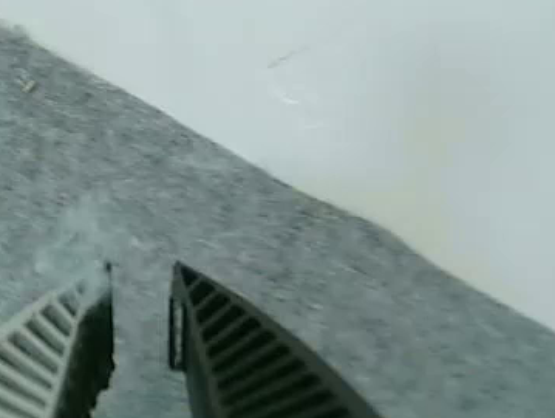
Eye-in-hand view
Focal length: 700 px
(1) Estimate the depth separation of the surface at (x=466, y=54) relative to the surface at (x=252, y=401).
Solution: About 6.3 inches.
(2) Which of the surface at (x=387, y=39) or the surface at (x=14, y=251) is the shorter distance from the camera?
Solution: The surface at (x=14, y=251).
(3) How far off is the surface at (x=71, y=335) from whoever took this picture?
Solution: About 4.2 inches.
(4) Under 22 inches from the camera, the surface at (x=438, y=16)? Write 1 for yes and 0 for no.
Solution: 1
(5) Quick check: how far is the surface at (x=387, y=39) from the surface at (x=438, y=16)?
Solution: About 0.8 inches.
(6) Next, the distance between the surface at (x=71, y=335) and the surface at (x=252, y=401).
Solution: About 1.2 inches.
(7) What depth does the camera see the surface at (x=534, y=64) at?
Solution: About 9.8 inches.
